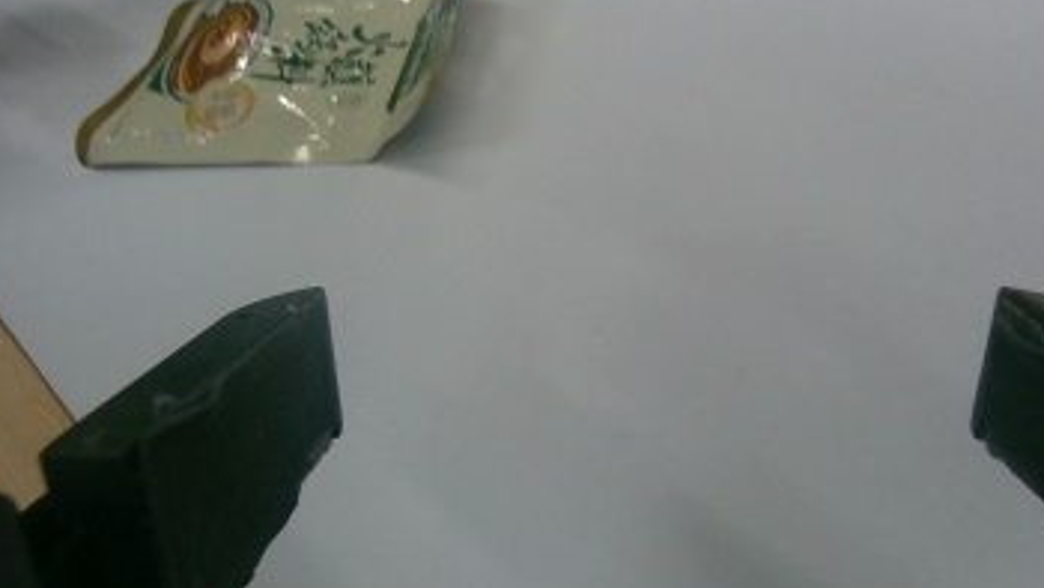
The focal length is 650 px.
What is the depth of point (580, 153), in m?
0.244
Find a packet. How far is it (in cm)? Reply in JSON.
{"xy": [284, 79], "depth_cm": 27.7}
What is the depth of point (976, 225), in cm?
20.1
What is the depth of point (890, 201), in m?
0.212
